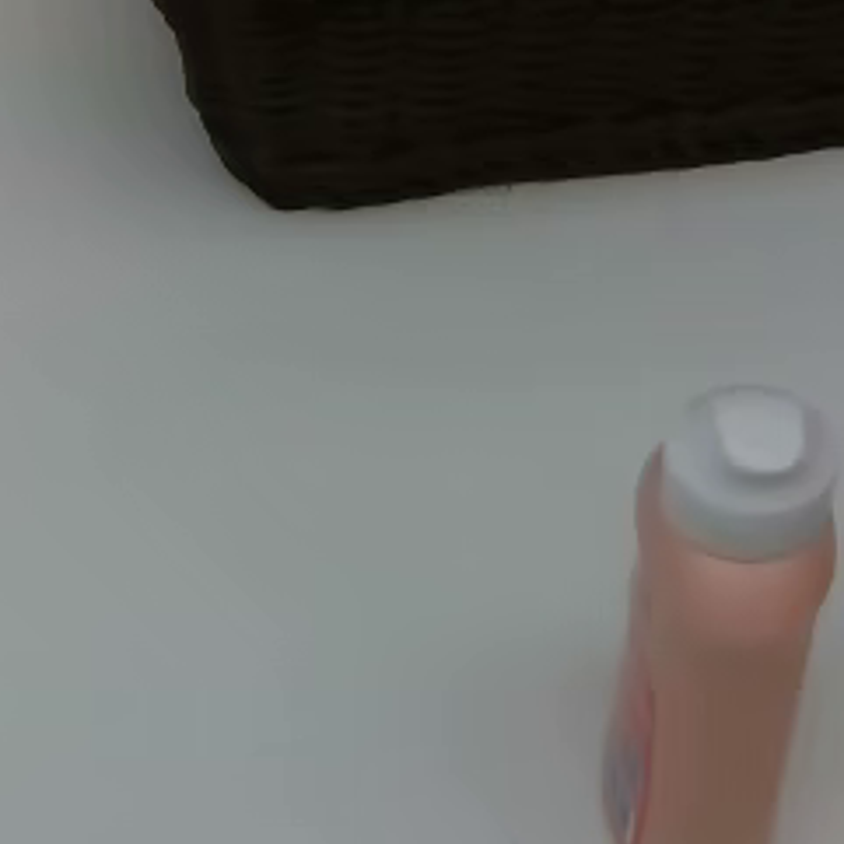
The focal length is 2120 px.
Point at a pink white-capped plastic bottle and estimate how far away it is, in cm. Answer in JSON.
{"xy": [726, 653], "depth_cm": 35.8}
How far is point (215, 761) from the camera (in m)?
0.450
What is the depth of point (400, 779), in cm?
44.5
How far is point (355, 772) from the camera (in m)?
0.446
